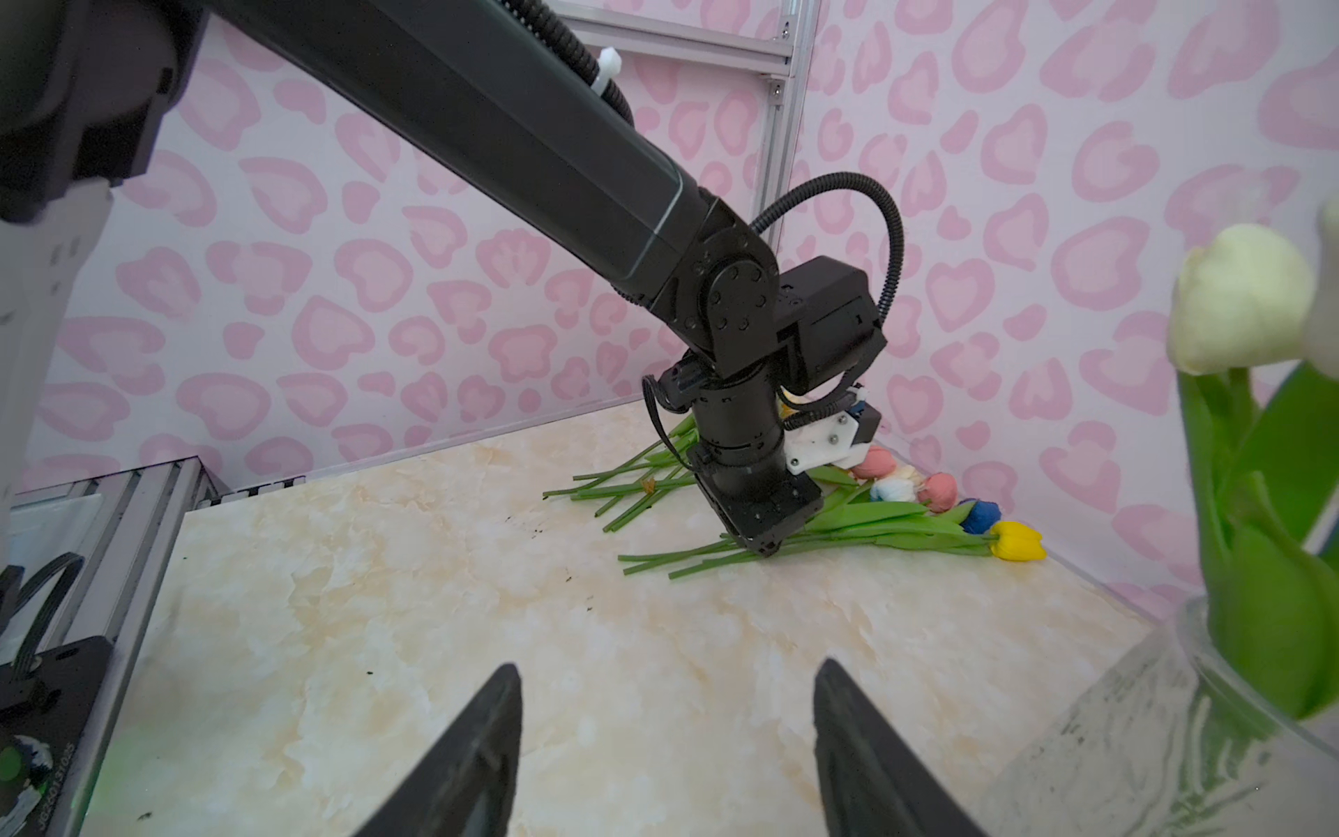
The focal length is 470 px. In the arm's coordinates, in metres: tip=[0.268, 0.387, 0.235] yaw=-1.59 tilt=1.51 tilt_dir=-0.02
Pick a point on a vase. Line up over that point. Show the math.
Vase: at (1174, 754)
Spot straight below the gripper: below the picture
Offset right in the picture ≈ 0.169 m
Offset up in the picture ≈ 0.021 m
Picture right, in the arm's axes = (cos(yaw), sin(yaw)) = (cos(-1.59), sin(-1.59)) = (-0.019, -1.000)
Picture up, in the arm's axes = (-sin(yaw), cos(yaw)) = (1.000, -0.019)
Move = offset right * picture right + offset up * picture up = 0.169 * (-0.019, -1.000) + 0.021 * (1.000, -0.019) = (0.018, -0.169) m
Target = tip + move = (0.268, 0.387) + (0.018, -0.169) = (0.286, 0.218) m
Length of the move = sqrt(0.018^2 + (-0.169)^2) = 0.170 m
Lined up to begin with (within 0.02 m)? 0.170 >= 0.02, so no
